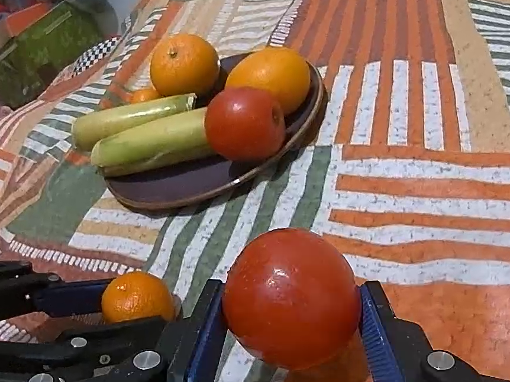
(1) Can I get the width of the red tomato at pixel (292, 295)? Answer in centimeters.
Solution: 4.4
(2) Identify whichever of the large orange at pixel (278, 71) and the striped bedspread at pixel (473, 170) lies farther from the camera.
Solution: large orange
